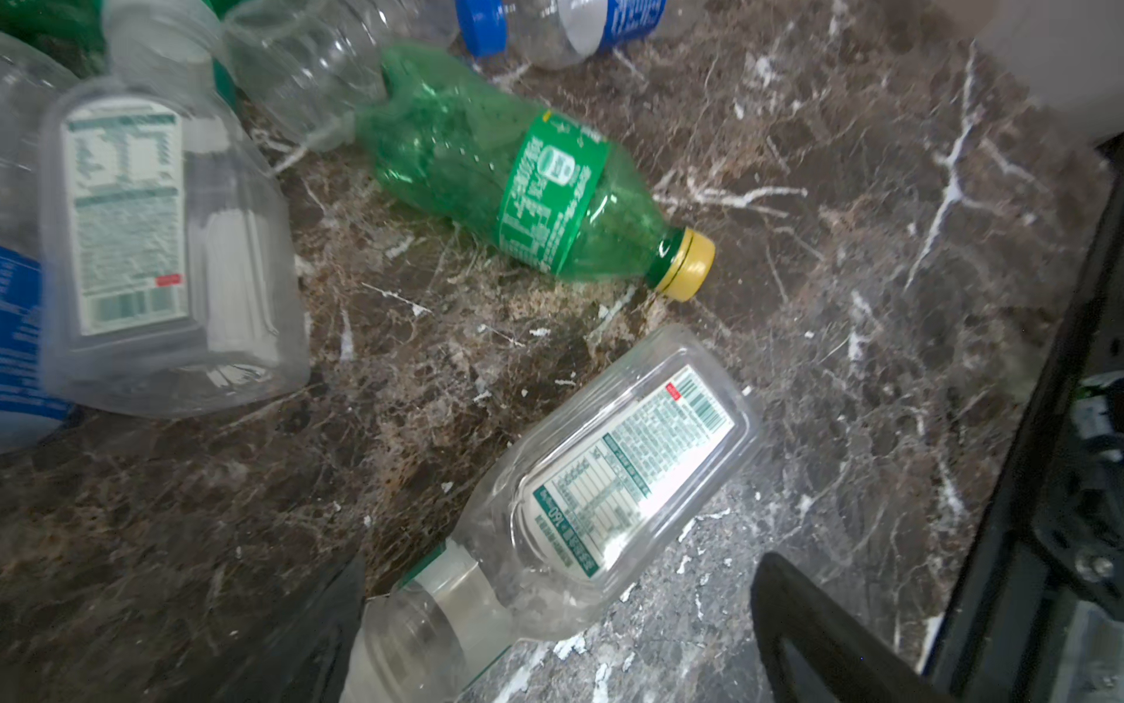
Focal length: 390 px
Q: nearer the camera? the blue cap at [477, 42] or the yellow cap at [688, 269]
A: the yellow cap
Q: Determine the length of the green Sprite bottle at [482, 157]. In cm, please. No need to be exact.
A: 15cm
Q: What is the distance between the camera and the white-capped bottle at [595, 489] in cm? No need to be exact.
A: 13cm
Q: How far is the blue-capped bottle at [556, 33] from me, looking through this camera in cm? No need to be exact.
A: 21cm
